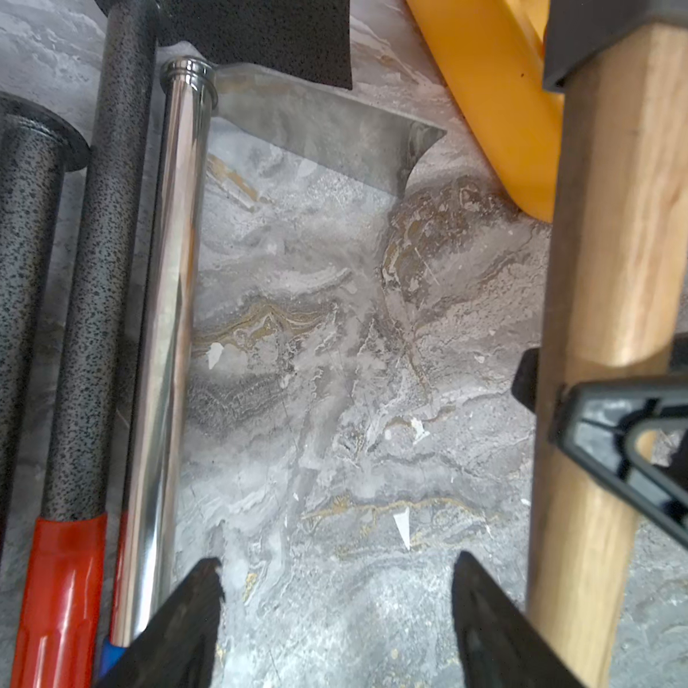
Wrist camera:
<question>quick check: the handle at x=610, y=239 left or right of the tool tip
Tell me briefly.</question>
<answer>Easy: right.</answer>
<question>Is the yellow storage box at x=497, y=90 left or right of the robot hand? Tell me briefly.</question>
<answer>Easy: right.</answer>
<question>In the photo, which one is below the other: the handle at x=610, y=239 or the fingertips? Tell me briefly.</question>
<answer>The fingertips appear below the handle at x=610, y=239 in the photo.</answer>
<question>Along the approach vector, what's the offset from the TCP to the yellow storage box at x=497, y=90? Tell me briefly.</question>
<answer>It's 195 millimeters.</answer>
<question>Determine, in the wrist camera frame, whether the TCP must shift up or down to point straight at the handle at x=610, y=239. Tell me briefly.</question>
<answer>Up, in the camera frame.</answer>
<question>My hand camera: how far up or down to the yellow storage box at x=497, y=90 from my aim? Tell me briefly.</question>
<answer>Go 113 millimeters up.</answer>
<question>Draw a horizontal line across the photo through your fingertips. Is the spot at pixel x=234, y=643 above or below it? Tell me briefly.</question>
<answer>The spot at pixel x=234, y=643 appears below the fingertips in the photo.</answer>
